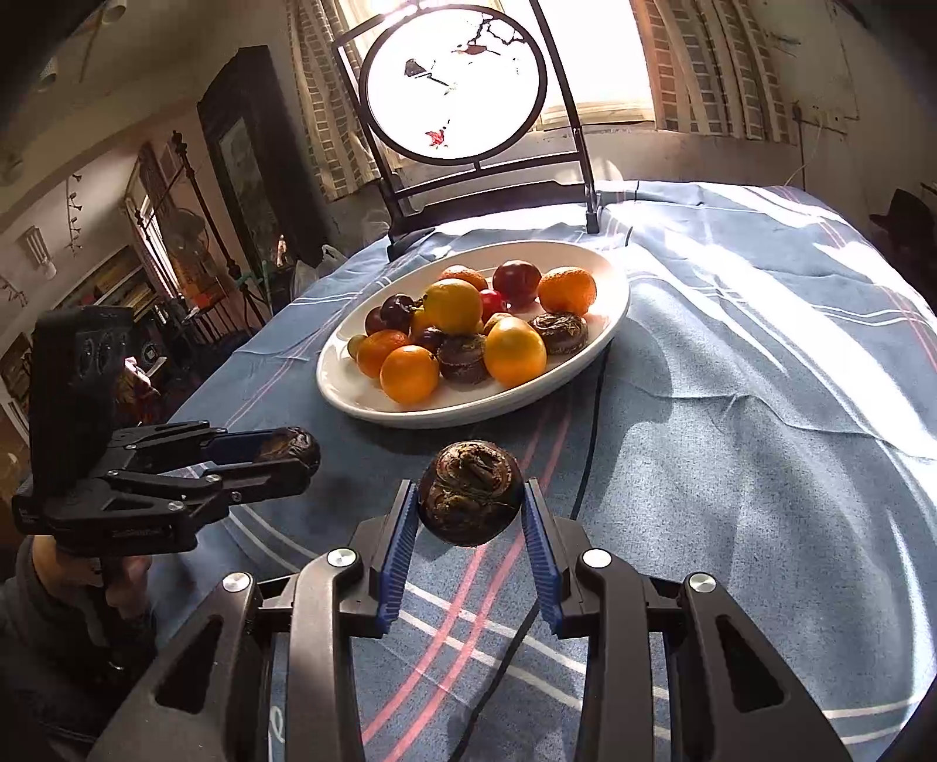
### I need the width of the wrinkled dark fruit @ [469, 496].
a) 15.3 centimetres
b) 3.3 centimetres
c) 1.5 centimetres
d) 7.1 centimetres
b

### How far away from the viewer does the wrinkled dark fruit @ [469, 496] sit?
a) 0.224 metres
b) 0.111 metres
b

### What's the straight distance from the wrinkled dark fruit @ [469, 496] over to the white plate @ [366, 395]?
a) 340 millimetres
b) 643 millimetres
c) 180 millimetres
c

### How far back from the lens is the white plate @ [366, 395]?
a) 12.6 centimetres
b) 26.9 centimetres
b

